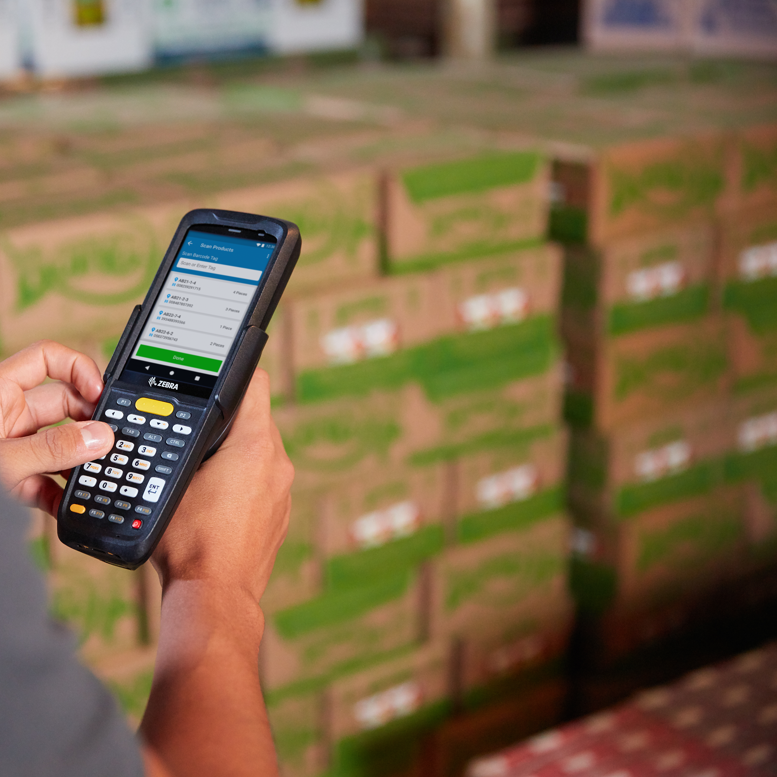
Depth reading at the handheld barcode scanner at <179, 378>? Answer: 916 mm
Is the point at <237, 420> more distant from the camera than 2000 mm? Write 1 for yes and 0 for no. Answer: 0
Can you tell if the scanner touchscreen display at <199, 310> is more than 2000 mm away from the camera? Write 1 for yes and 0 for no. Answer: 0
In this photo, does the black rubber device housing at <200, 411> lie less than 600 mm from the point the shot was taken from? Write 1 for yes and 0 for no. Answer: 0
Along the viewing direction, how far away is the point at <157, 447>? Answer: 892 mm
